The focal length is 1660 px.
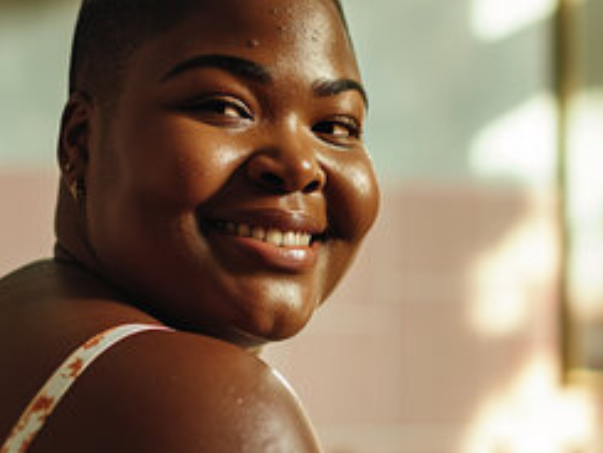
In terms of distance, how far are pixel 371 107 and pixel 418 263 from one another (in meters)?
0.24

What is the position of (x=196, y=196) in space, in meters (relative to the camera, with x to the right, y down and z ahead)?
(-0.04, -0.01, 0.71)

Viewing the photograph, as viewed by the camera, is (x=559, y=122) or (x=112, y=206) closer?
(x=112, y=206)

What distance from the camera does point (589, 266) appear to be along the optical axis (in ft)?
7.99

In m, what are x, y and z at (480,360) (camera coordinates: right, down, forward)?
(0.26, 0.19, 2.40)

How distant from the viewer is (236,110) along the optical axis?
2.35ft

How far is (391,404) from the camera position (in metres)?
2.36

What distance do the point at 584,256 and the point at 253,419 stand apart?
186 centimetres

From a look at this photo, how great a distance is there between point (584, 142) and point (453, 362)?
38 centimetres

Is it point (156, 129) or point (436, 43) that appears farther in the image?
point (436, 43)

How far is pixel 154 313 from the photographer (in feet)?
2.43

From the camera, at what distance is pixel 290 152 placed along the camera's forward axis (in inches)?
28.6

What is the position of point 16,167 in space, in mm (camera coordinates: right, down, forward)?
(-384, -80, 2250)

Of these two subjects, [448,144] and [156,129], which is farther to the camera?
[448,144]

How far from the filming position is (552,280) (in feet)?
7.95

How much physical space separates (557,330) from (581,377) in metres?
0.08

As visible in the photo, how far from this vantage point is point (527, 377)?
7.91 feet

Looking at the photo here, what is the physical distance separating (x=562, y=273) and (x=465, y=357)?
190mm

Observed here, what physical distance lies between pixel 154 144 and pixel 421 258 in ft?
5.55

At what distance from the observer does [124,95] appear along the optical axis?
73cm

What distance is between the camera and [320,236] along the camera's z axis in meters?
0.76
